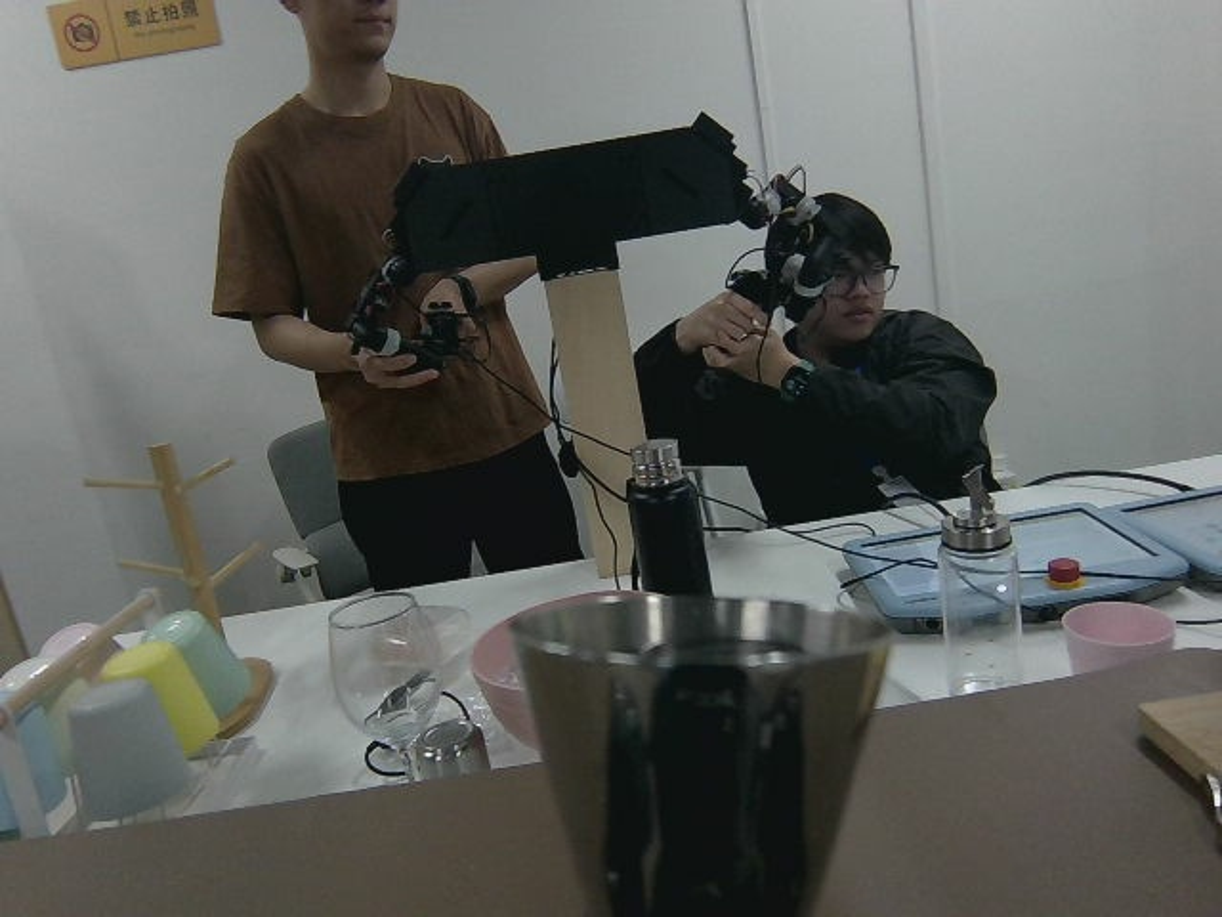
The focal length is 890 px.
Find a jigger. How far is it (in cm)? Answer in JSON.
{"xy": [701, 721], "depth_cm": 18.5}
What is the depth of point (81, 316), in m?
2.333
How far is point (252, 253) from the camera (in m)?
1.448
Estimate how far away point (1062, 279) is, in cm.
250.0
